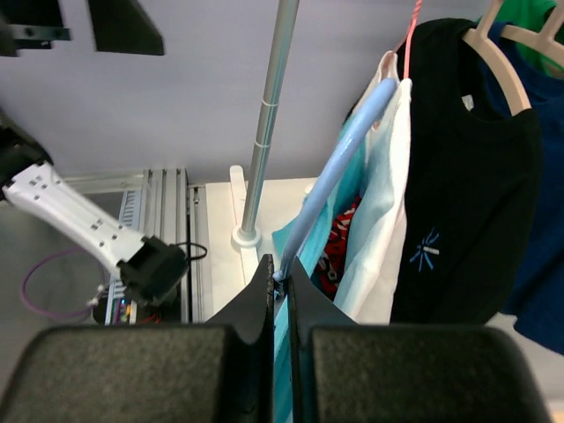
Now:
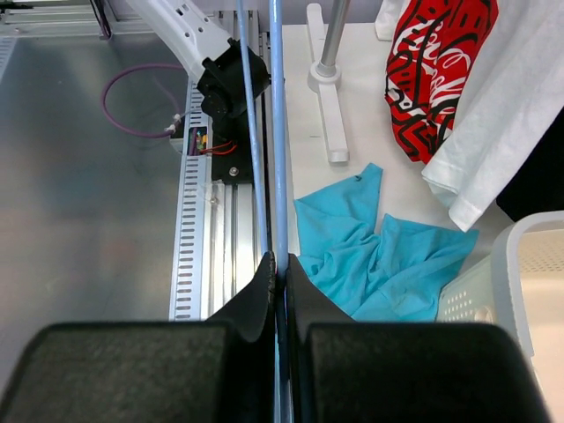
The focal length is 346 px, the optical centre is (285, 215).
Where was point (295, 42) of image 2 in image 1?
[220, 200]
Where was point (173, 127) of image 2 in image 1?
[95, 300]
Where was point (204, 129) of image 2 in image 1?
[129, 299]
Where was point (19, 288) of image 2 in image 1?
out of view
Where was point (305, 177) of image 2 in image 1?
hidden
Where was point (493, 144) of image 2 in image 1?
hidden
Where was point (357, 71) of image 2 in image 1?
[276, 229]
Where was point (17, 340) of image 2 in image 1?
out of view
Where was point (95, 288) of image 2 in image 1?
out of view
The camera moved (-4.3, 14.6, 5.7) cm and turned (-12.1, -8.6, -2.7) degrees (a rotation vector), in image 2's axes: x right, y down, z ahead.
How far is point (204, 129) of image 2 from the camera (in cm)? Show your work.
Match in image 1: (129, 299)
Lens distortion: small
Corrected for the turn = (129, 299) rotated by (12.1, 8.6, 2.7) degrees = (189, 216)
Disparity in y = 216 − 129 = 87 px
Pixels from centre = 216 − 215 = 1 px
Depth = (focal length × move down − pixels from centre × move ahead) ÷ disparity = (346 × 14.6 − 1 × 5.7) ÷ 87 = (5051.6 − 5.7) ÷ 87 = 5045.9 ÷ 87 = 58.0 cm
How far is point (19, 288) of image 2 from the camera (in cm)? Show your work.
Match in image 1: out of view, so can't triangulate
Depth by eye ≈ 45.3 cm
